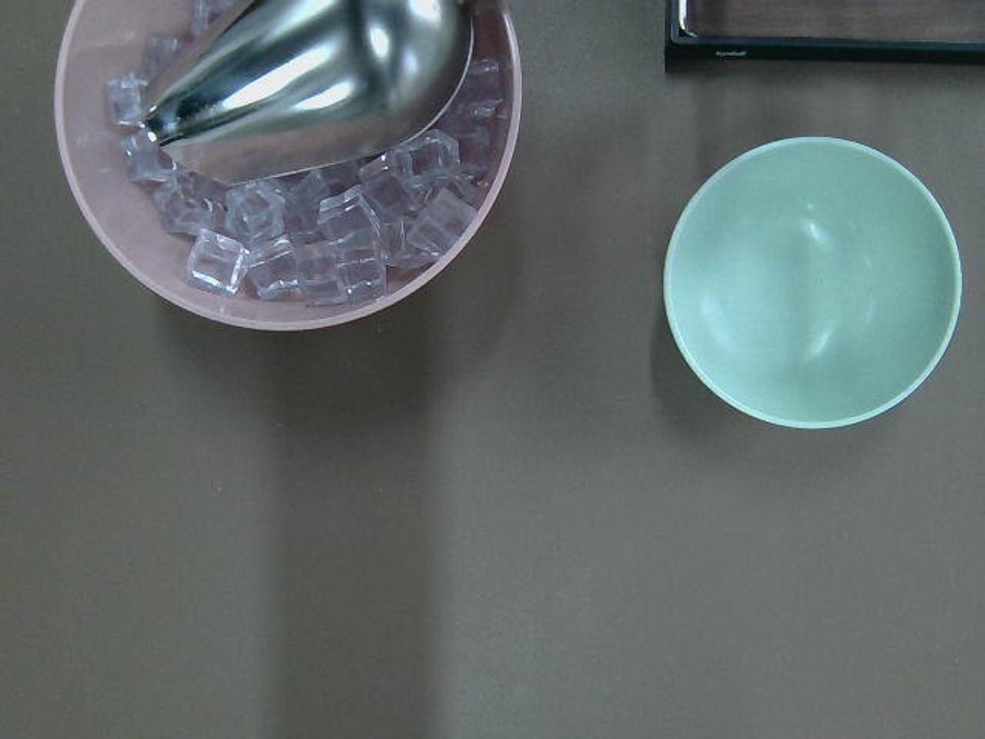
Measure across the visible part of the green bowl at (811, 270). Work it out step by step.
Actual span ≈ 13.6 cm
Edge pixels: (813, 139), (813, 427)
Span in pixels = 427 - 139 = 288 px
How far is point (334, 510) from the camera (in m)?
0.40
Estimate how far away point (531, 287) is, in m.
0.39
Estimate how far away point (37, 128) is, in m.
0.40
